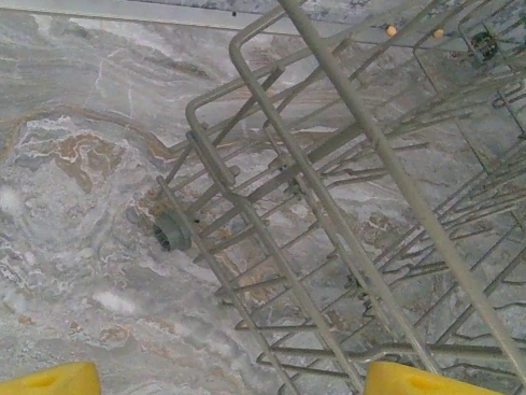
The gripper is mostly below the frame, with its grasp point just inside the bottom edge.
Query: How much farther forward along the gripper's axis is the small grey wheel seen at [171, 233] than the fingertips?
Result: 21.6 centimetres
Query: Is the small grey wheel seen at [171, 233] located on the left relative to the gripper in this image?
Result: yes
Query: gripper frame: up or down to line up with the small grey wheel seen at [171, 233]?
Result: down
